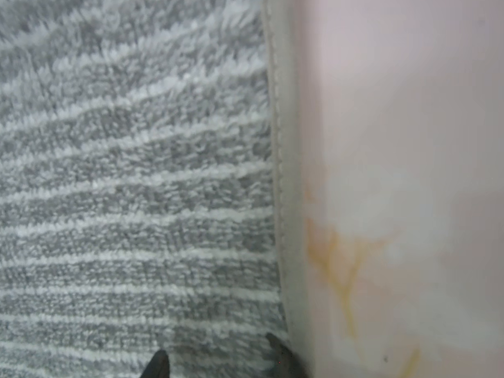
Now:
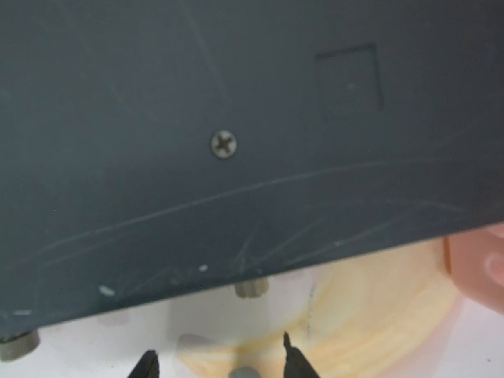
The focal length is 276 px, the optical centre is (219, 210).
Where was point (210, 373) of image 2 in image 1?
out of view
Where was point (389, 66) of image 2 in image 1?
out of view
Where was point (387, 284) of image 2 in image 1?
out of view
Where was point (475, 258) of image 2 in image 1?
out of view
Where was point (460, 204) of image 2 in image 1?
out of view
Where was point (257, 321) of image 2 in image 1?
out of view
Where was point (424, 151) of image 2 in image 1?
out of view
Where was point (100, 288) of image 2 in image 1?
out of view
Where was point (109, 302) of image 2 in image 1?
out of view
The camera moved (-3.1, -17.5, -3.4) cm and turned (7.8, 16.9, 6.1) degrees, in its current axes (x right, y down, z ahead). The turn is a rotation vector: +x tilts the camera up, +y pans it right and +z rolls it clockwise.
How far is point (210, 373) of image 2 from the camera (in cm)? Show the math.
Same point in image 1: out of view, so can't triangulate
Estimated depth ≈ 11.2 cm
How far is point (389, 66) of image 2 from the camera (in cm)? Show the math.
Same point in image 1: out of view, so can't triangulate
Estimated depth ≈ 6.0 cm
